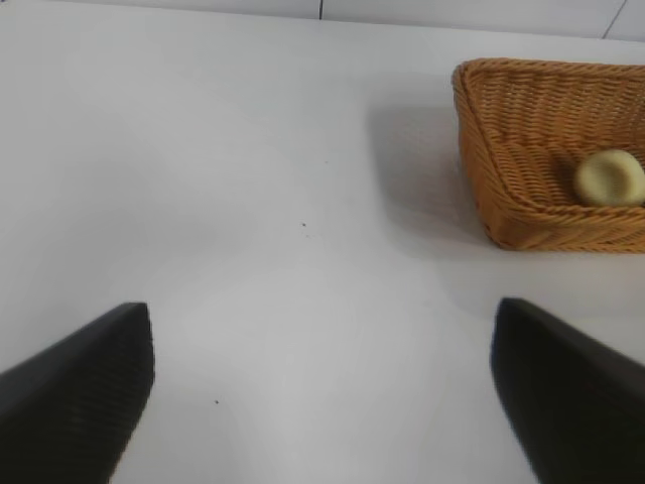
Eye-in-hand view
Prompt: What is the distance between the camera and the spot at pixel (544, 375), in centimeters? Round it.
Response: 10 centimeters

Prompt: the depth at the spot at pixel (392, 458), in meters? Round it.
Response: 0.35 meters

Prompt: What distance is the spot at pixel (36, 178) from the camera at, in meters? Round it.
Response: 0.46 meters

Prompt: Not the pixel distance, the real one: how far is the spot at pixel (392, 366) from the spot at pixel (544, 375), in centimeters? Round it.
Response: 29 centimeters

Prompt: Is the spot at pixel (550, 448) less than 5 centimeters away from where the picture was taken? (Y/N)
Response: N

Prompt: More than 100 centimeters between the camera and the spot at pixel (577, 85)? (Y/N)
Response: N

